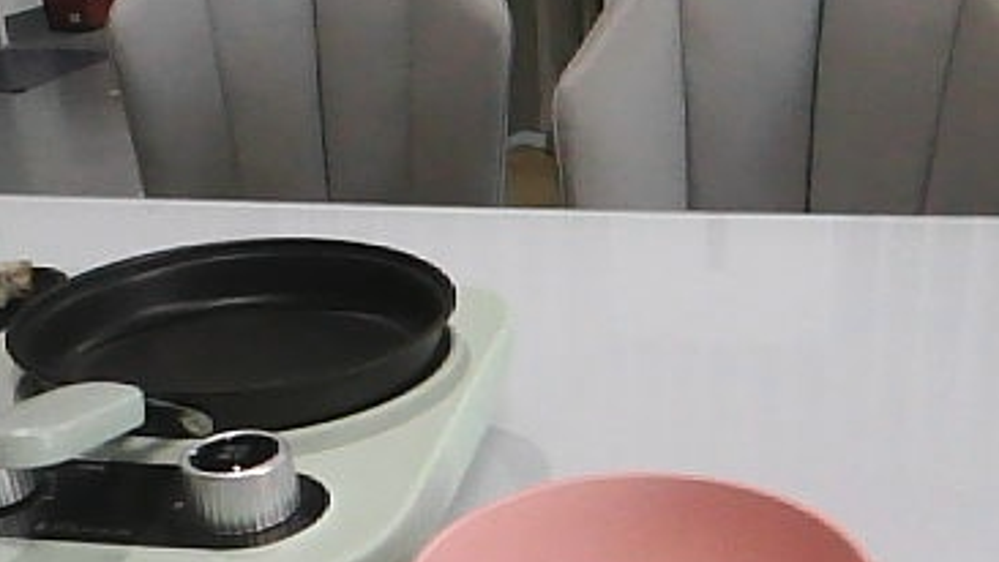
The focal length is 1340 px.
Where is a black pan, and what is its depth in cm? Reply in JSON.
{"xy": [274, 334], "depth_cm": 55.3}
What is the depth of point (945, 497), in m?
0.540
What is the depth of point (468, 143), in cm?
171.6
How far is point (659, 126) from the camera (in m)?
1.293
